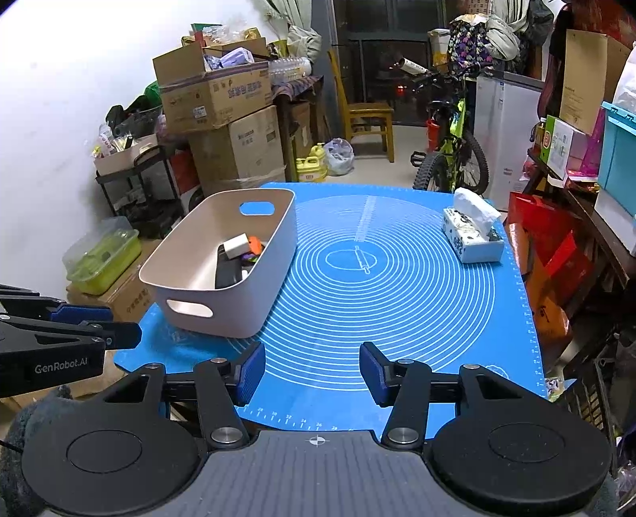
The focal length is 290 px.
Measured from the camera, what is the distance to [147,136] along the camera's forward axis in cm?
109.3

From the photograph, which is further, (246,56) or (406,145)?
(406,145)

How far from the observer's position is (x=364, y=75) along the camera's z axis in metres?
2.900

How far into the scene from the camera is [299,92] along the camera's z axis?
1.487 m

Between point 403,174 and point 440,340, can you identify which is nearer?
point 440,340

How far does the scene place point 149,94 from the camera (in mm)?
1162

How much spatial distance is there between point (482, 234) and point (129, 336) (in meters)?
0.571

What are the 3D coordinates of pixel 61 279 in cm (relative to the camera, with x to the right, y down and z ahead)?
(-117.3, 6.7, 99.0)

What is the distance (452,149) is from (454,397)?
1278 mm

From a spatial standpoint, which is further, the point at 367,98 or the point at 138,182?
the point at 367,98

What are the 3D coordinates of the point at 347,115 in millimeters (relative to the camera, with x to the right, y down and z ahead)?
(224, -1096, 2090)

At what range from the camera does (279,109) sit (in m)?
1.438

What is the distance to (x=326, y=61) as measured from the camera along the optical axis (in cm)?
196.0

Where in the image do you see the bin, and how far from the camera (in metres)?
[261, 294], 0.429 metres

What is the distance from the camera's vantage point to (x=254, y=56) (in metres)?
1.193

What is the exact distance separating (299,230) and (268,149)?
880 mm

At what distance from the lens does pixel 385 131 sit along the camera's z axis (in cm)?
218.8

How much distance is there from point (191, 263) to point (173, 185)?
879 millimetres

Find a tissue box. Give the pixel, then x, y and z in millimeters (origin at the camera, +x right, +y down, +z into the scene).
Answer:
[472,236], at (296, -46, 520)
